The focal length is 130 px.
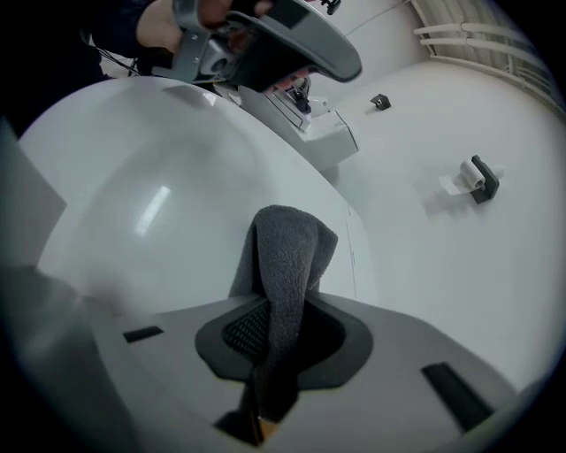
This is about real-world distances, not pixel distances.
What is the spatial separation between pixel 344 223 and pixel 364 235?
0.173 metres

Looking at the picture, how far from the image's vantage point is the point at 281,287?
88 millimetres

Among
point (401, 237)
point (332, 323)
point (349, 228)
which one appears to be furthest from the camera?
point (401, 237)

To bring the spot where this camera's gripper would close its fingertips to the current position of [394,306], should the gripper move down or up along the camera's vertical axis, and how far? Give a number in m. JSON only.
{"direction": "down", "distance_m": 0.236}

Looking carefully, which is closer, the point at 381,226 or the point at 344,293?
the point at 344,293

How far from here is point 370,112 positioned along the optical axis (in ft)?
2.988

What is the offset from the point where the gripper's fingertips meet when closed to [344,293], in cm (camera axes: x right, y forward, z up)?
(11.4, 11.0, -7.0)

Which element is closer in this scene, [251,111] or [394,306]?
[394,306]

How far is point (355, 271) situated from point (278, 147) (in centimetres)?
30.8

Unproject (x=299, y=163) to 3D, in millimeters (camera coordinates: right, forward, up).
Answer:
(25, 237, 118)

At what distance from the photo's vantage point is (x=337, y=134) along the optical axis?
56.7 centimetres

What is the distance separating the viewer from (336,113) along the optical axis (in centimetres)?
66.4

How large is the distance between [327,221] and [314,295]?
0.177 meters

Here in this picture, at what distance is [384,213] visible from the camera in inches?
21.22

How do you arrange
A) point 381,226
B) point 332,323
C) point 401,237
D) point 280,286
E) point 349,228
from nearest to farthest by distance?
point 332,323 < point 280,286 < point 349,228 < point 401,237 < point 381,226

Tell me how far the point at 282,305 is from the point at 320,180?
26.9 cm

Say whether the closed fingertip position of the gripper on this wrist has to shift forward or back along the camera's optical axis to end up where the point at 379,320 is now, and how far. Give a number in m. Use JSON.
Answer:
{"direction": "back", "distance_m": 0.056}

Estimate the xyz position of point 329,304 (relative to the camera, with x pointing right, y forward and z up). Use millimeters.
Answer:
(28, 76, -50)

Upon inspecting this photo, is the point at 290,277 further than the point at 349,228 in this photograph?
No

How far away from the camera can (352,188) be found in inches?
29.02

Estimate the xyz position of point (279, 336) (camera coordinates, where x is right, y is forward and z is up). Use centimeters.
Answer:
(-0.5, 7.8, -7.8)

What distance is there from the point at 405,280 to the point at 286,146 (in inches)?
22.62

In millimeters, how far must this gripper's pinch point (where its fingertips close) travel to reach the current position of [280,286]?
21

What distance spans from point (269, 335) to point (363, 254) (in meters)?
0.364

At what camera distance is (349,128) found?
538 mm

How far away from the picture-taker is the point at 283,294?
0.087 meters

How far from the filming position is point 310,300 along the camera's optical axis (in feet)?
0.280
